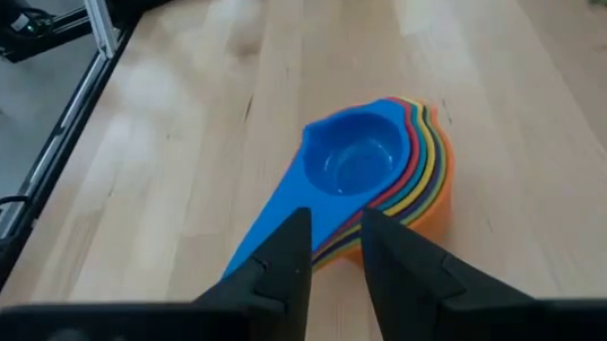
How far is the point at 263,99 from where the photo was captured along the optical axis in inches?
13.34

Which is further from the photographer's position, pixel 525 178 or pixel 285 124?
pixel 285 124

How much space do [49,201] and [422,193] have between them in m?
0.382

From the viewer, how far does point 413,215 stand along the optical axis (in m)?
0.163

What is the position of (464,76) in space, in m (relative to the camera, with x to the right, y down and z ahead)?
(0.119, -0.070, 0.268)

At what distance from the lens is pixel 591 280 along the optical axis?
17.1cm

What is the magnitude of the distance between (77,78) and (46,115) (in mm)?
2350

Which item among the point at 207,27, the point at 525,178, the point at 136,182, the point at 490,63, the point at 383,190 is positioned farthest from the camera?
the point at 207,27

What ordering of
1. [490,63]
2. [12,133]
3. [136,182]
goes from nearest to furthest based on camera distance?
[490,63], [136,182], [12,133]

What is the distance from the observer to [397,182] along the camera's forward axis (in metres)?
0.161

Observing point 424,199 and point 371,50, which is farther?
point 371,50

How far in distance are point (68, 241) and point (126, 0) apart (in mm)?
401

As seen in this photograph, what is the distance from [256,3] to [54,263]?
0.353 m

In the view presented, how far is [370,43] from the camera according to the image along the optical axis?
1.076 ft

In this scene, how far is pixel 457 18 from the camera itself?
304 mm

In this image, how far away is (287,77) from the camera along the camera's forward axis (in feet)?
1.127

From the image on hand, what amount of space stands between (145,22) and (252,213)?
433mm

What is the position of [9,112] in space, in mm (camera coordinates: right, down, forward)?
(-2142, -425, 2664)

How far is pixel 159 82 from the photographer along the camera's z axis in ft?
1.405

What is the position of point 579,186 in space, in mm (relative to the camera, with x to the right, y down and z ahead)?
(150, 9, 196)

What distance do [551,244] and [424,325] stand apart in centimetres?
16.0

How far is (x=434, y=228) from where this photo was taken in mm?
194

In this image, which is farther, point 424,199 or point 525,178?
point 525,178
